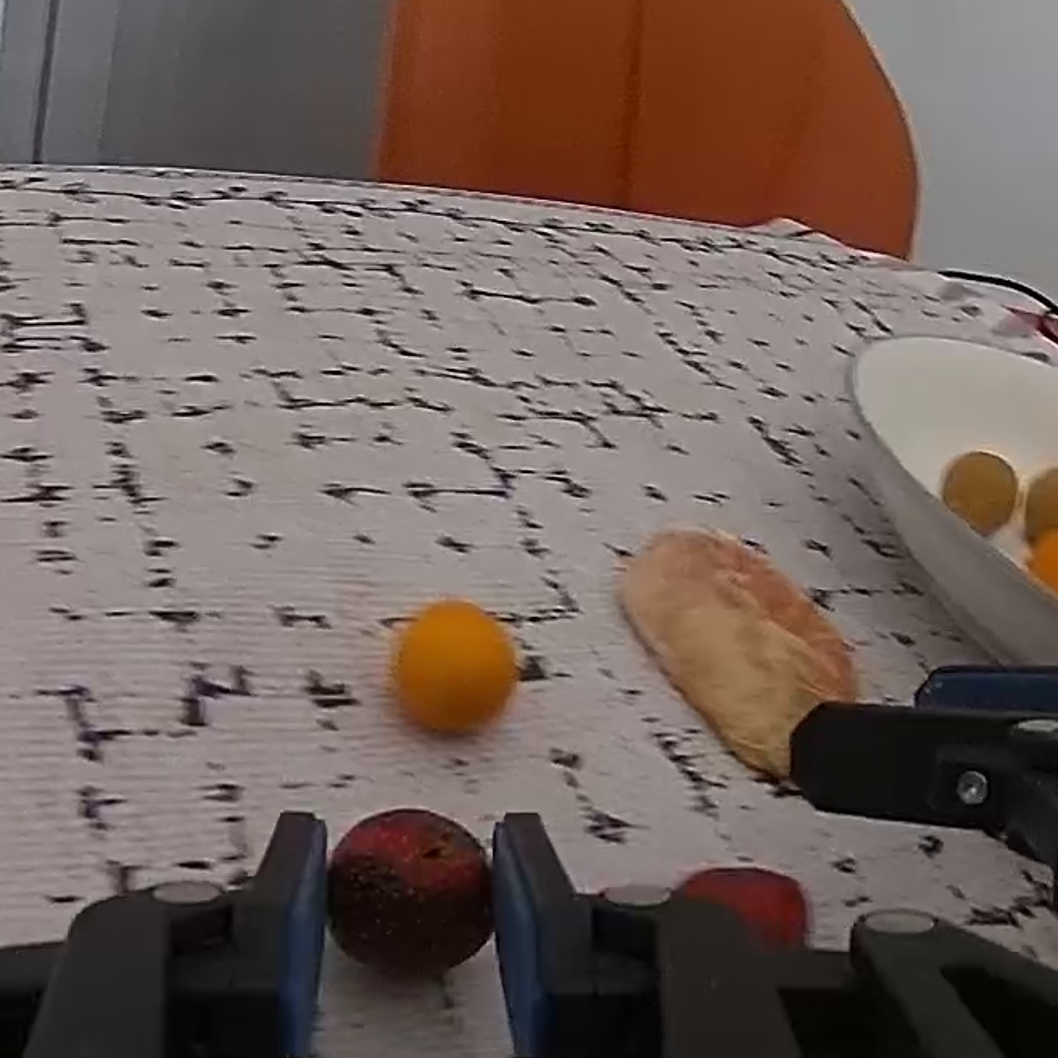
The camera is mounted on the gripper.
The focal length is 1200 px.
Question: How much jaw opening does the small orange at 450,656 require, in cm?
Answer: 2.3 cm

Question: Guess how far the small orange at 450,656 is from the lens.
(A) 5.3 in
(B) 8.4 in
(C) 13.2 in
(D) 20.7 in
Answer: (B)

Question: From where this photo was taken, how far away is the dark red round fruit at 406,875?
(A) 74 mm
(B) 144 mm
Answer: (B)

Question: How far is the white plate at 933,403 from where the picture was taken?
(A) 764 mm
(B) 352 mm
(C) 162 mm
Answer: (B)

